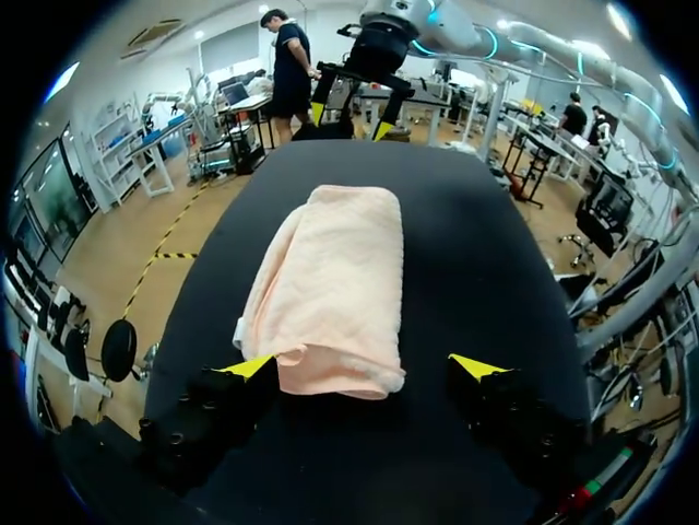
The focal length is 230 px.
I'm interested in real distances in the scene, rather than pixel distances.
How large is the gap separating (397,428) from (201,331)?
0.889 feet

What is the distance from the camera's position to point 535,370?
22.8cm

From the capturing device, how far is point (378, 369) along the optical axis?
20.2cm

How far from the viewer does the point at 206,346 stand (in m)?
0.242

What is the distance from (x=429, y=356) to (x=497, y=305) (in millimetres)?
136

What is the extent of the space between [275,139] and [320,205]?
2.650m

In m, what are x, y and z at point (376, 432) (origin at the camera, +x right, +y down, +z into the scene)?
(0.018, 0.167, 0.198)

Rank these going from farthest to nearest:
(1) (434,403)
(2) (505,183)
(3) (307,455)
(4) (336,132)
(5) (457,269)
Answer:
1. (2) (505,183)
2. (4) (336,132)
3. (5) (457,269)
4. (1) (434,403)
5. (3) (307,455)

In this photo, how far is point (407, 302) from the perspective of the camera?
0.979 feet

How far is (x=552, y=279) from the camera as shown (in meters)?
0.326

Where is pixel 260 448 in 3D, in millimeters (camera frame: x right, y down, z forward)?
(-105, 190, 176)

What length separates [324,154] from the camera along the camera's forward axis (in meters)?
0.575

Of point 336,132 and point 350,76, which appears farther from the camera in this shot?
point 336,132

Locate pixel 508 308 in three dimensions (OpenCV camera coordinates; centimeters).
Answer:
(22.3, 5.7, 29.0)

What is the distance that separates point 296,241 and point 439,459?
0.326m

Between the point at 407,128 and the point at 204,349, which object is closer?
the point at 204,349

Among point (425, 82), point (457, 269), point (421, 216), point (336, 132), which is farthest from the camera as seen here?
point (425, 82)

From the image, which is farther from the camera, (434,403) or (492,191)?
(492,191)

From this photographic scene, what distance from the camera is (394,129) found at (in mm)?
1847

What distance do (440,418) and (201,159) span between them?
2.702 m

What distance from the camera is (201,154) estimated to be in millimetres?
1774

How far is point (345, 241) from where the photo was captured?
311 millimetres

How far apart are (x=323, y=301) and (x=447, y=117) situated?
4555mm
